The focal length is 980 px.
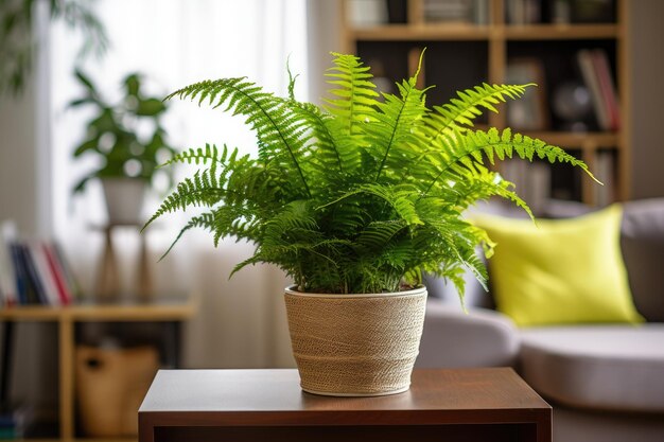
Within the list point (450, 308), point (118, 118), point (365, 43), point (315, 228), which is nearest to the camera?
point (315, 228)

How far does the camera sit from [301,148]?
1.49 m

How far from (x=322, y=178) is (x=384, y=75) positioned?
2565mm

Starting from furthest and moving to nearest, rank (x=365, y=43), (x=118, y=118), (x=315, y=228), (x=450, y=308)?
(x=365, y=43) → (x=118, y=118) → (x=450, y=308) → (x=315, y=228)

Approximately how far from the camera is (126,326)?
3.76 metres

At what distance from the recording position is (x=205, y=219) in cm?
149

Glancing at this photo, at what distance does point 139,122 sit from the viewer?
373 centimetres

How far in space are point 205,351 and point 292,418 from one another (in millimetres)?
2491

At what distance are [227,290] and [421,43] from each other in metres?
1.26

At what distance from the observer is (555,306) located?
3057 millimetres

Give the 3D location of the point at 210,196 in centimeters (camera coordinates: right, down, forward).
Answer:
(-18, -4, 146)

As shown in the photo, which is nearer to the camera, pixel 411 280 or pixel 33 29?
pixel 411 280

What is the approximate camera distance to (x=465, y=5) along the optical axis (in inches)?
147

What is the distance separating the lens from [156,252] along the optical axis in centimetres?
375

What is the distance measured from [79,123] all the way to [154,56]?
0.38m

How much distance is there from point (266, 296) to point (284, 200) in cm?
238

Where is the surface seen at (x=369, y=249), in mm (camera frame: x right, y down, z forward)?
(55, 42, 1430)

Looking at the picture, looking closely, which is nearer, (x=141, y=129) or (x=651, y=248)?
(x=651, y=248)

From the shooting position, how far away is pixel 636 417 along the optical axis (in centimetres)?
263

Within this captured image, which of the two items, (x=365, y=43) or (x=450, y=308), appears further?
(x=365, y=43)

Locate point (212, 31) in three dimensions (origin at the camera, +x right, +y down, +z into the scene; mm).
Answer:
(-456, -725, 3740)

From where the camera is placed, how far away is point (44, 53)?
367 centimetres

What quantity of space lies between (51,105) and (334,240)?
8.46 feet
